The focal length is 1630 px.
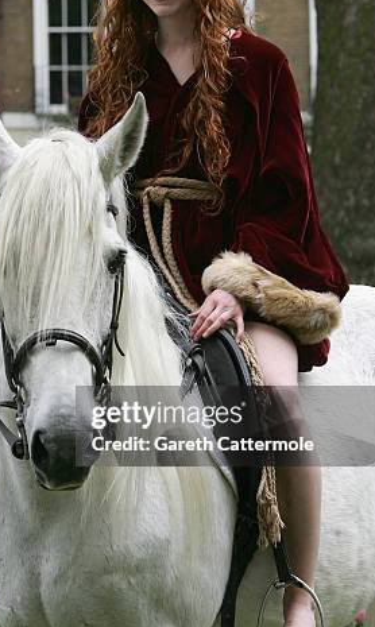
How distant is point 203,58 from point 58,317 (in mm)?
1140

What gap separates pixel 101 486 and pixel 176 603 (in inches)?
13.6

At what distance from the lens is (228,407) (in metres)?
4.15

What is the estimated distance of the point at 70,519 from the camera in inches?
149

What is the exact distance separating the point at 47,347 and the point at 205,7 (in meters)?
1.32

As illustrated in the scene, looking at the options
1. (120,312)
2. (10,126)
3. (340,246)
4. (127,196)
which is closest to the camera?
(120,312)

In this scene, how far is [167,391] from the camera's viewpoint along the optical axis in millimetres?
4003

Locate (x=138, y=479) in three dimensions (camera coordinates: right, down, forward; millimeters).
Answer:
(-117, 394, 3869)

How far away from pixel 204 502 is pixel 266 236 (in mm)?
754

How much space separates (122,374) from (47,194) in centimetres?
49

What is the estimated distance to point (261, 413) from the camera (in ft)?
13.8

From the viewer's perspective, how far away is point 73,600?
3799 mm

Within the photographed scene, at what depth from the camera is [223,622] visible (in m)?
4.17

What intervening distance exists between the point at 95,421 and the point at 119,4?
152 centimetres

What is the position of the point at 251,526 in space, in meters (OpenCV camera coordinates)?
(0.17, 0.55, 4.22)

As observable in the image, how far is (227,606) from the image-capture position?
4.16 meters

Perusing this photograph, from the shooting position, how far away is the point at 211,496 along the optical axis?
406 centimetres

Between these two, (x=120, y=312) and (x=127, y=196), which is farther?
(x=127, y=196)

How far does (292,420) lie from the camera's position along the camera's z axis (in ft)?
13.9

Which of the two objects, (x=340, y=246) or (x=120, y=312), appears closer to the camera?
(x=120, y=312)

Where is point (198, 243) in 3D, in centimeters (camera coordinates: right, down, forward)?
(3, -19, 438)

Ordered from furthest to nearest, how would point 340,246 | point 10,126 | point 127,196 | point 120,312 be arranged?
point 10,126, point 340,246, point 127,196, point 120,312

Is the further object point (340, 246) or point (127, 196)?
point (340, 246)
